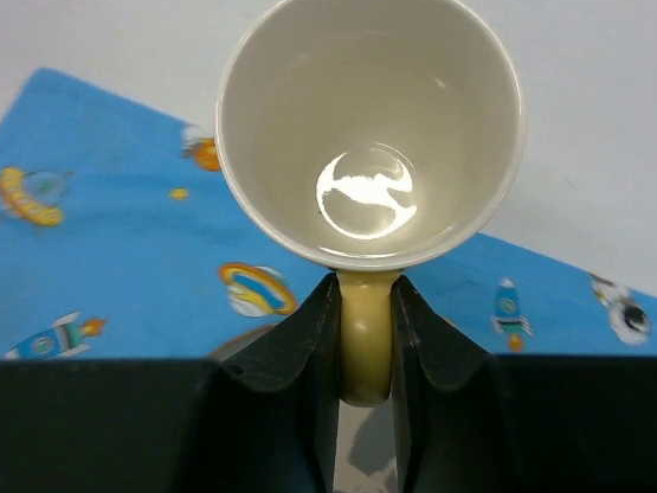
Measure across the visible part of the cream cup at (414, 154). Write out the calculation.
True size ~ 7.0 cm
Endpoints: (268, 234), (521, 97)
Apparent size = sqrt((521 - 268)**2 + (234 - 97)**2) = 288 px
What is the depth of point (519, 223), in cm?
37.2
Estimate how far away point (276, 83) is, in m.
0.132
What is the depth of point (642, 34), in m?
0.446
